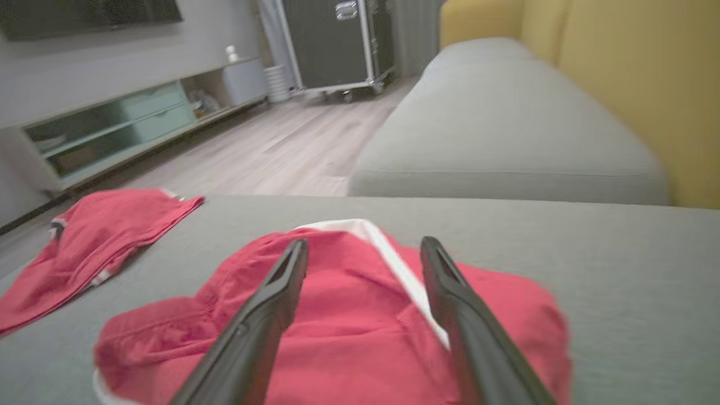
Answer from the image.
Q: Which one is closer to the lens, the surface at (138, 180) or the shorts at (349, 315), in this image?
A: The closer one is the shorts at (349, 315).
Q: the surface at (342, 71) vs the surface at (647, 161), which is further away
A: The farther one is the surface at (342, 71).
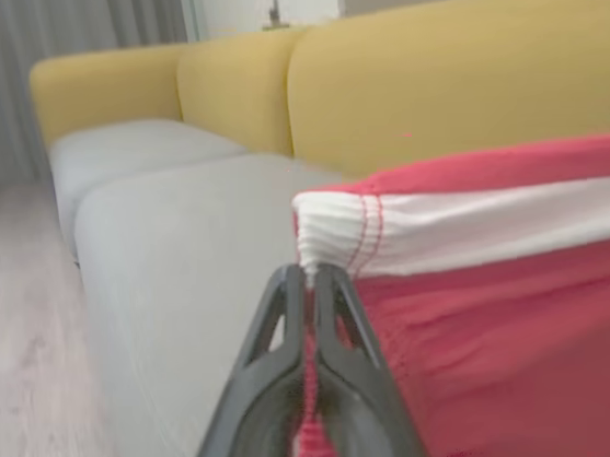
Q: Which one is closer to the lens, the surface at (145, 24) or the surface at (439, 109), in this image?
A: The closer one is the surface at (439, 109).
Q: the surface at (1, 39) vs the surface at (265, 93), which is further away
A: The farther one is the surface at (1, 39).
